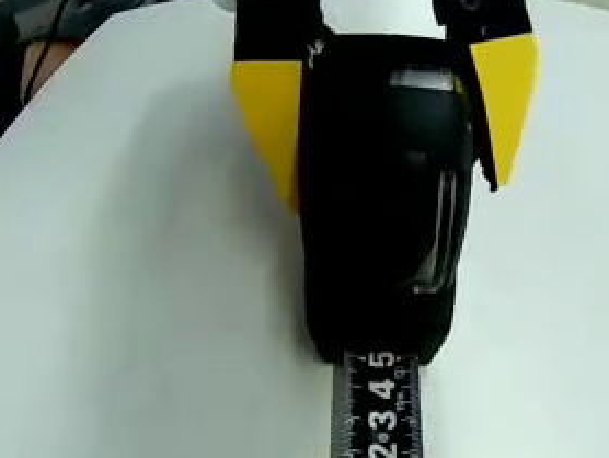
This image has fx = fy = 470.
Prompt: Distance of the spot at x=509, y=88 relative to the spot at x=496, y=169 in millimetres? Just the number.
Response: 25

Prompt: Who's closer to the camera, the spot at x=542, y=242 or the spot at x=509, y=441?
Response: spot at x=509, y=441

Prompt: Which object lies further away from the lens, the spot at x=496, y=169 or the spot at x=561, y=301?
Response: spot at x=561, y=301

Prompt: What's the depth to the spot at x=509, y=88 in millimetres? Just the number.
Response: 120

